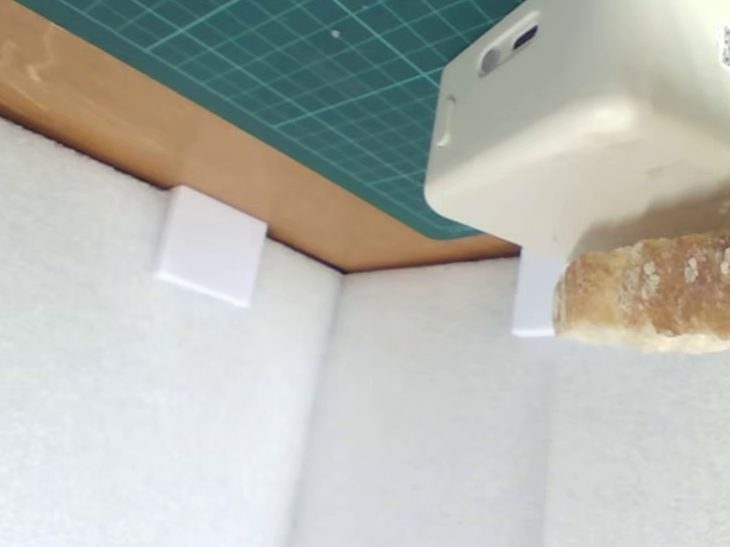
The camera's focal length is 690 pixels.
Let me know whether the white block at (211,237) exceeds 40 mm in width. Yes
